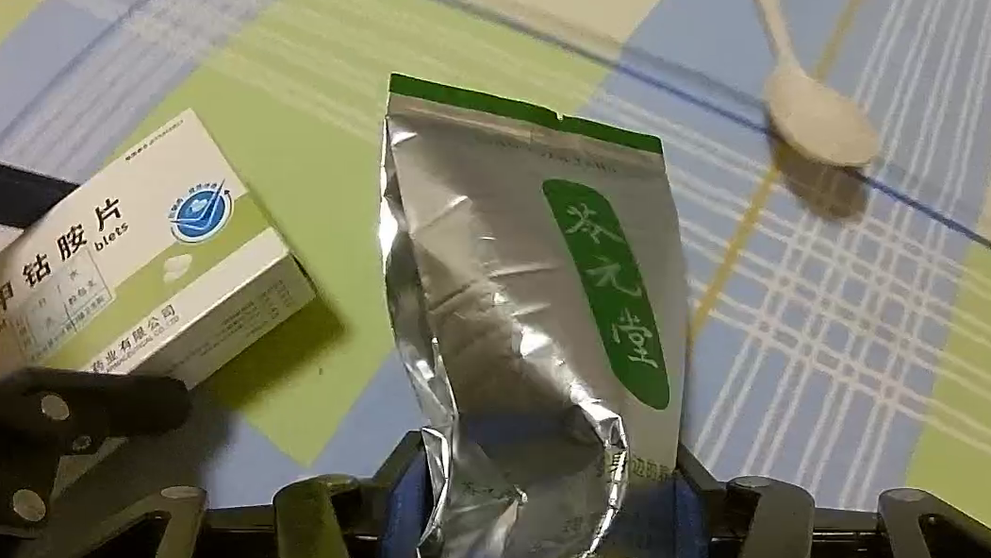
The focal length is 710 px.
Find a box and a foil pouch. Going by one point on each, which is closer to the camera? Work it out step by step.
Box: pixel (157, 269), depth ≈ 16.4 cm
Foil pouch: pixel (530, 230), depth ≈ 13.3 cm
Comparison: 13.3 < 16.4
Closer: foil pouch
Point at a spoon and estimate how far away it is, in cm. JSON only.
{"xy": [823, 124], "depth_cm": 20.4}
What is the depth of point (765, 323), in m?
0.19
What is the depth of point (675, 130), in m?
0.22
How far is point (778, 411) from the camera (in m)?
0.18
